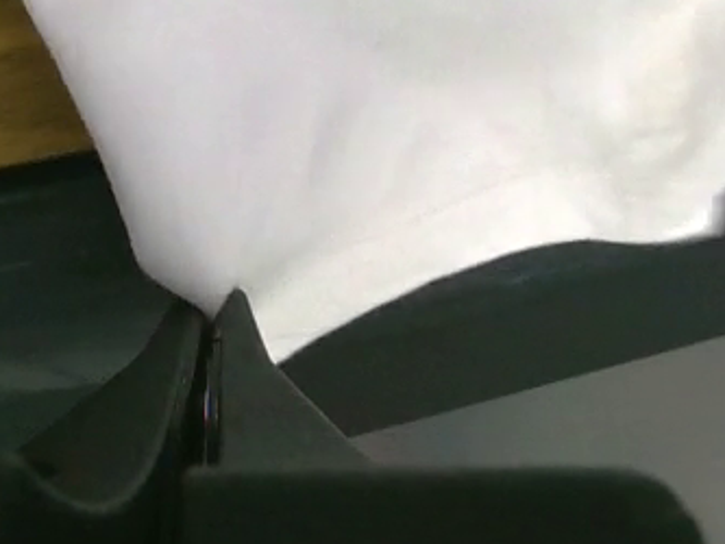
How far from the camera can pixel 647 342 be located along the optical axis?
28.8cm

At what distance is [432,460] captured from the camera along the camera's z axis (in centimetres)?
30.3

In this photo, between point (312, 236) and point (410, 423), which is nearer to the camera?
point (312, 236)

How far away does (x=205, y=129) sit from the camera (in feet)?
0.473

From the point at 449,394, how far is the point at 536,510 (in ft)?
0.779

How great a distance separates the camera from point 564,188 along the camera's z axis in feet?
0.647

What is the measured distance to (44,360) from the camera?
18.7 cm

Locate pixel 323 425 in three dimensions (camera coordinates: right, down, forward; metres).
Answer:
(-0.004, 0.016, 0.089)

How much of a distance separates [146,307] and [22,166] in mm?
51

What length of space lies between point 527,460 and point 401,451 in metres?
0.066

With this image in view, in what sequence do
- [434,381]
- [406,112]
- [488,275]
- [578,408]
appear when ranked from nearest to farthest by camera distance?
[406,112] < [488,275] < [434,381] < [578,408]

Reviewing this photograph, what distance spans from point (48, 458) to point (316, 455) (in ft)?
0.080

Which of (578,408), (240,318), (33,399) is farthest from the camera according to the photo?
(578,408)

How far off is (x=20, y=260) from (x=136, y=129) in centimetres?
4.4

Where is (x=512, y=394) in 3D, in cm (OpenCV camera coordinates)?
(4.7, 3.9, 28.5)

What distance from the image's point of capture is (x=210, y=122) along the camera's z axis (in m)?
0.144

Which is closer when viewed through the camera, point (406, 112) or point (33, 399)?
point (406, 112)

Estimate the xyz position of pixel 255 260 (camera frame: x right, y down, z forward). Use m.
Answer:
(-0.021, -0.002, 0.164)

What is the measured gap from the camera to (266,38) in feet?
0.466

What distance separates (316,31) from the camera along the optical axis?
0.146 meters

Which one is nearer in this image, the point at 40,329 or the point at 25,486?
the point at 25,486

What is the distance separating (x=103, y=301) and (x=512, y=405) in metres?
0.157

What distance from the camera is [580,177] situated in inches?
7.77
